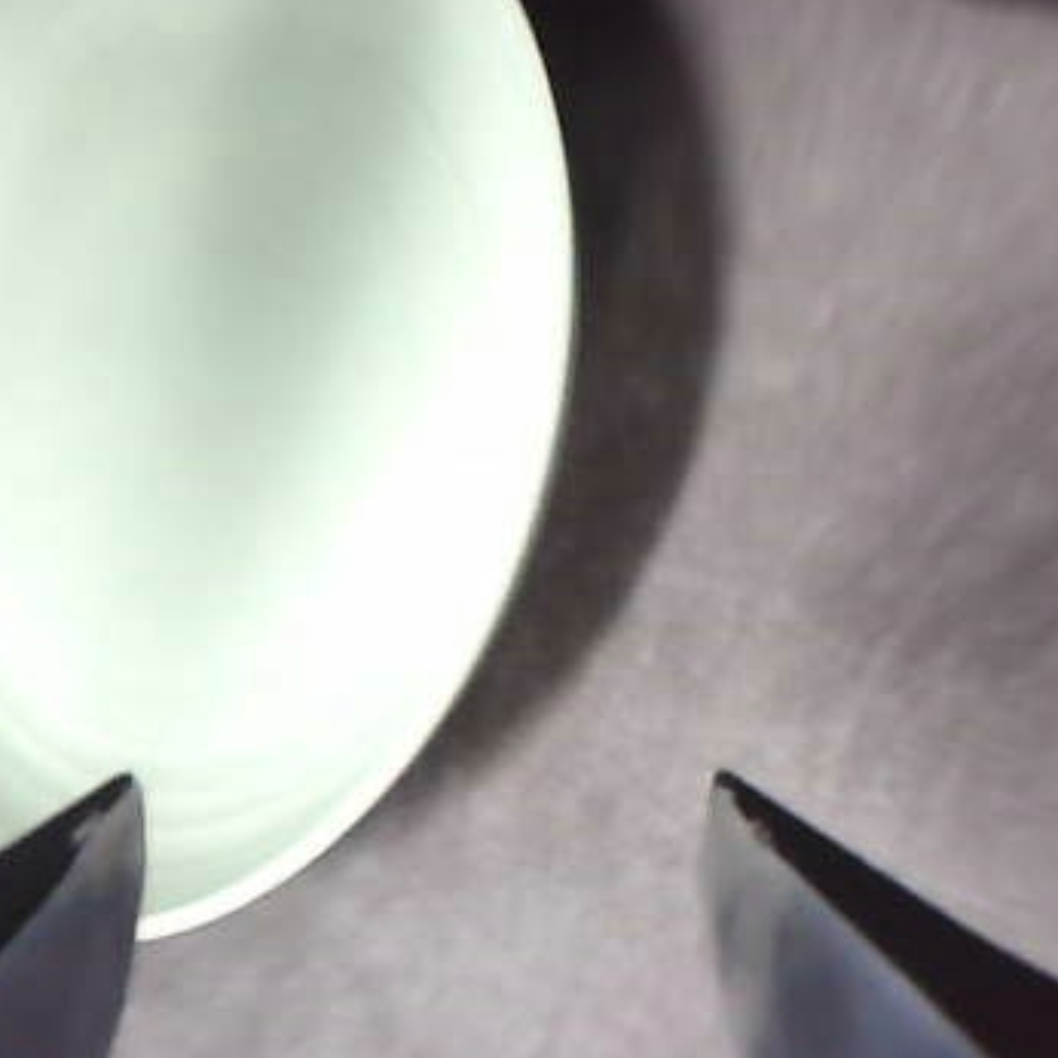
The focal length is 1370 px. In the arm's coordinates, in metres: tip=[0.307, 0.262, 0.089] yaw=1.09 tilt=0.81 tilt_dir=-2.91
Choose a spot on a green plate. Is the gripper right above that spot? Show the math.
Green plate: pixel (194, 365)
Spot straight below the gripper: (735, 822)
Error right in the picture ≈ -0.104 m
Error up in the picture ≈ 0.087 m
Picture right, in the arm's axes = (cos(yaw), sin(yaw)) = (cos(1.09), sin(1.09)) = (0.462, 0.887)
Picture up, in the arm's axes = (-sin(yaw), cos(yaw)) = (-0.887, 0.462)
Move = error right * picture right + error up * picture up = -0.104 * (0.462, 0.887) + 0.087 * (-0.887, 0.462) = (-0.125, -0.052) m
New position = tip + move = (0.307, 0.262) + (-0.125, -0.052) = (0.182, 0.210) m
Length of the move = sqrt((-0.125)^2 + (-0.052)^2) = 0.135 m
Lined up (within 0.02 m)? 0.135 >= 0.02, so no
